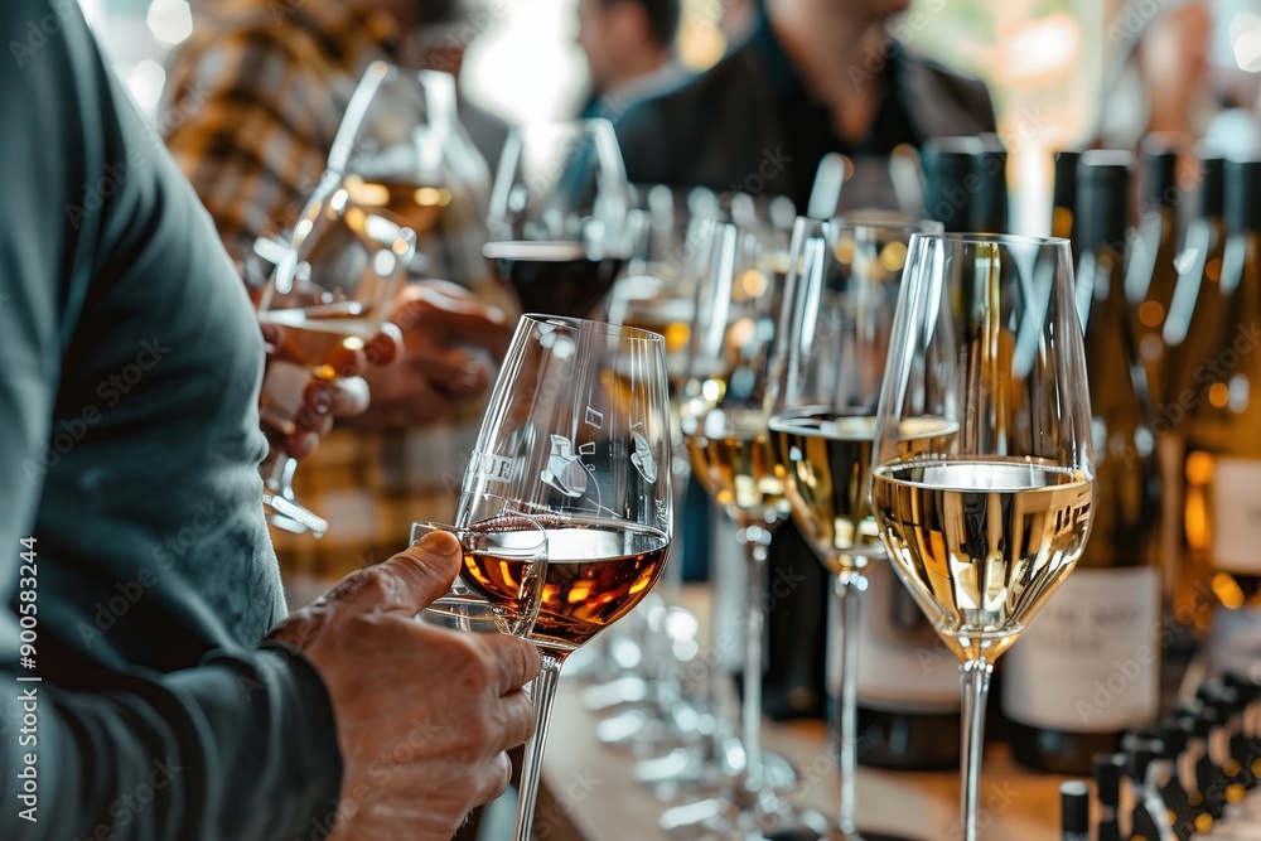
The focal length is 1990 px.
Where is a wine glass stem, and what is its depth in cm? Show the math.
Pixel: (753, 655)
Edges: (750, 791), (755, 526)
Size in the image = √((755 - 750)² + (791 - 526)²) = 265 px
Real size ≈ 11.1 cm
Depth = focal length · real size / size in the image = 1990 · 11.1 / 265 = 83.4 cm
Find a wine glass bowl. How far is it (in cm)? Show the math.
Pixel: (559, 216)
Edges: (554, 312), (564, 122)
Size in the image = √((564 - 554)² + (312 - 122)²) = 190 px
Real size ≈ 9.5 cm
Depth = focal length · real size / size in the image = 1990 · 9.5 / 190 = 99.5 cm
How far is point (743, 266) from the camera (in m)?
0.83
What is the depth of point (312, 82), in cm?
125.5
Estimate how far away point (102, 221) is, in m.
0.56
